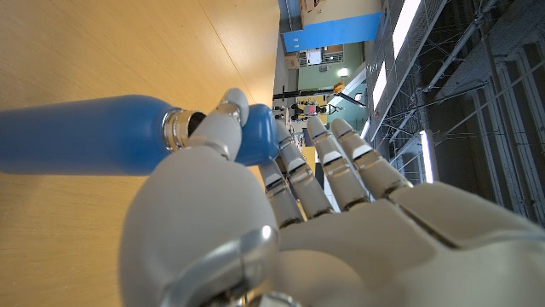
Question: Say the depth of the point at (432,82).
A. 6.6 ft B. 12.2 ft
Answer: B.

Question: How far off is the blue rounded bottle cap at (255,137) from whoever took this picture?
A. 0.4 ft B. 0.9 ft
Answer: A.

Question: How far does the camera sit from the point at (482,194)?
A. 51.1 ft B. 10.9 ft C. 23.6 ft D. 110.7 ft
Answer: B.

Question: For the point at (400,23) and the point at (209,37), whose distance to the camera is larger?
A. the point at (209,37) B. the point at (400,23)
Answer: B.

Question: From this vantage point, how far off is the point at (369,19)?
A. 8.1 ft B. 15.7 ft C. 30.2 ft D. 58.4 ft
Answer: B.

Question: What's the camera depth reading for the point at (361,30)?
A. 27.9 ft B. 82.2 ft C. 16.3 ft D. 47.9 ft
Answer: C.

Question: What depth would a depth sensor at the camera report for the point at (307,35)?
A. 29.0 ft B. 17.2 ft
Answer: B.

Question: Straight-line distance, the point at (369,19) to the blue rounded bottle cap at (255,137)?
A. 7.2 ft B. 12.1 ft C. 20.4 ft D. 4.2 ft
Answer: C.

